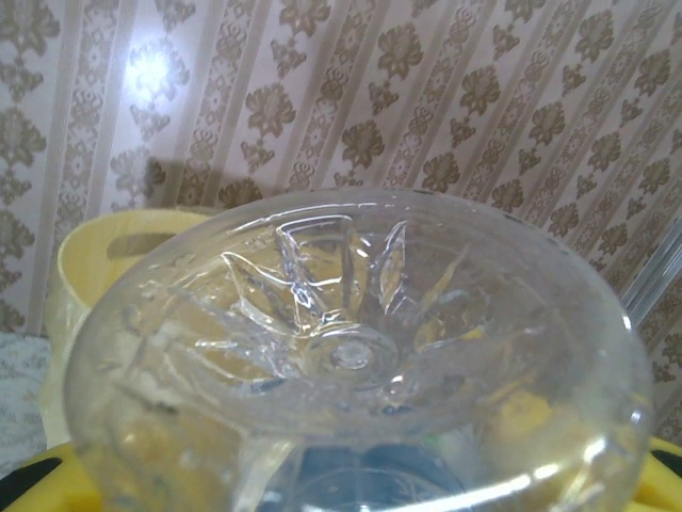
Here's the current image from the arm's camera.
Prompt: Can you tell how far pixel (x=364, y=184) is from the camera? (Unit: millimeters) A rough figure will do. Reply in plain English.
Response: Pixel (x=364, y=184) sits about 640mm away.

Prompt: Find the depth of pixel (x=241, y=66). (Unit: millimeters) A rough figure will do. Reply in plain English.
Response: Somewhere near 527mm.

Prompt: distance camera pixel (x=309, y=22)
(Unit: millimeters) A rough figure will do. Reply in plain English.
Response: Pixel (x=309, y=22) sits about 523mm away.

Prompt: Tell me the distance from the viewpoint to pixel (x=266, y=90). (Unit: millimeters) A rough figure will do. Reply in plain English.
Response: Depth: 547mm.

